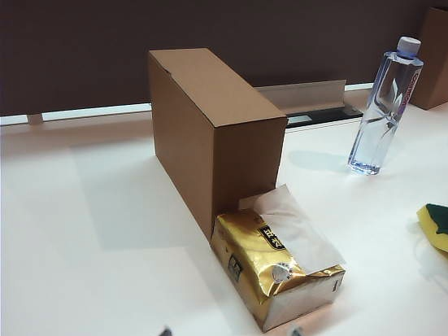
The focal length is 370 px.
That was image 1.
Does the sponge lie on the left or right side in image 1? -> Right.
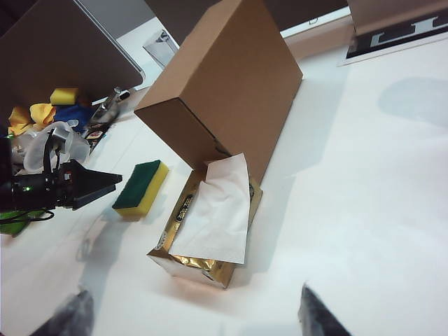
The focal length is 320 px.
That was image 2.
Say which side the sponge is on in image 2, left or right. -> Left.
